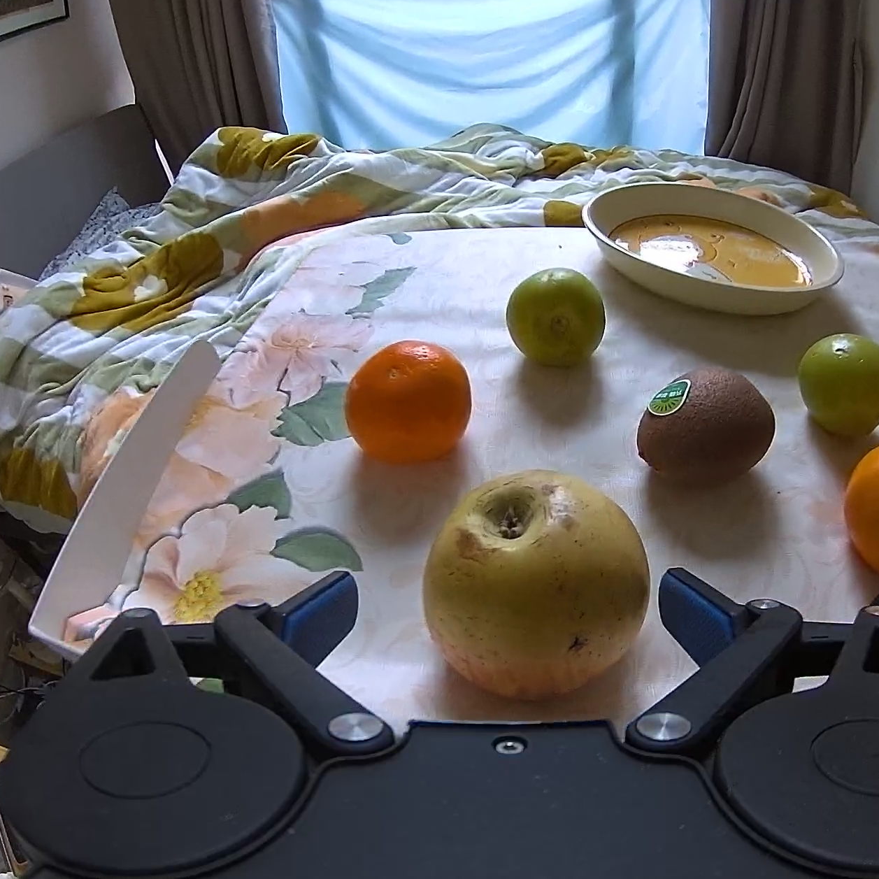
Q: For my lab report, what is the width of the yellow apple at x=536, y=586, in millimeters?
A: Around 64 millimeters, I'd say.
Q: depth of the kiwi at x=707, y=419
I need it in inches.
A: Depth: 7.6 inches.
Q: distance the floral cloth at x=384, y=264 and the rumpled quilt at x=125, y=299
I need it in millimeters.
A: Around 680 millimeters.
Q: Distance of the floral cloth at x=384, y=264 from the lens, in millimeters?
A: It's 371 millimeters away.
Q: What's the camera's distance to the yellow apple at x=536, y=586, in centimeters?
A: It's 12.9 centimeters away.
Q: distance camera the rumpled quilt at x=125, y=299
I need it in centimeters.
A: Its depth is about 70.2 centimeters.
